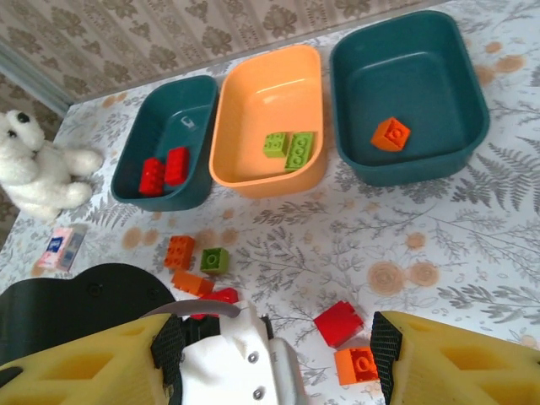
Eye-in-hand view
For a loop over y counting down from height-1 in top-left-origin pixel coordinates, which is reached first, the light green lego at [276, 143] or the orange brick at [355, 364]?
the orange brick
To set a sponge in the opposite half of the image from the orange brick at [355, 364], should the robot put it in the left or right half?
left
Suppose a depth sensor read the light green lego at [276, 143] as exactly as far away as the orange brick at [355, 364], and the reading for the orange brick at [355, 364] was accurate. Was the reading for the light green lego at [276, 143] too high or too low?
too low
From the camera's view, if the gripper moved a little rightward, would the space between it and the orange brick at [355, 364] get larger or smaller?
smaller
